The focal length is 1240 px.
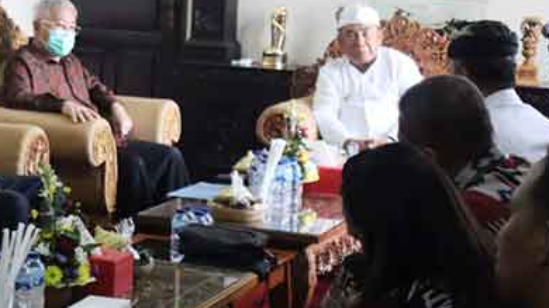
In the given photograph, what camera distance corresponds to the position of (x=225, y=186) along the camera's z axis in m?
4.72

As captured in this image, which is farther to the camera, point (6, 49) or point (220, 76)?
point (220, 76)

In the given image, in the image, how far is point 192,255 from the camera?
360 centimetres

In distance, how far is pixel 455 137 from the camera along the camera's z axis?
255cm

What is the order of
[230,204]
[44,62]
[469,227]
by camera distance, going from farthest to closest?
[44,62] → [230,204] → [469,227]

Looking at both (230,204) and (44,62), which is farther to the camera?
(44,62)

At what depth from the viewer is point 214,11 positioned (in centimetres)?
690

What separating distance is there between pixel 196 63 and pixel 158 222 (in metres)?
2.75

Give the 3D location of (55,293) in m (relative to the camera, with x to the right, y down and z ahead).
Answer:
(-0.52, 0.33, 2.95)

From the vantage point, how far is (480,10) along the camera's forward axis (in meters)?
6.69

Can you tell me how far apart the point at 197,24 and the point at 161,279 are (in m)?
3.78

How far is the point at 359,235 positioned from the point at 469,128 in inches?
20.3

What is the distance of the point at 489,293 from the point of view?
6.88 ft

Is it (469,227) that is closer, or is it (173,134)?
(469,227)

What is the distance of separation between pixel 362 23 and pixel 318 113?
18.7 inches

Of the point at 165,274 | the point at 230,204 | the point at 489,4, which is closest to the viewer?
the point at 165,274

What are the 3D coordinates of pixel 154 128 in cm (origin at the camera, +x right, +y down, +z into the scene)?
(-56, -12, 579)

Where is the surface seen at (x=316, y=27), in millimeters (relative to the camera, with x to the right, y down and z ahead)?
(232, -709, 6967)

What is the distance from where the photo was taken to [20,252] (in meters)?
2.77

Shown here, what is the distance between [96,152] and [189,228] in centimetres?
157

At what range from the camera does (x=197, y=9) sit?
6.94m

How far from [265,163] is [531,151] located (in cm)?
128

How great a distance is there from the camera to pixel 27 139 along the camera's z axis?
4855 mm
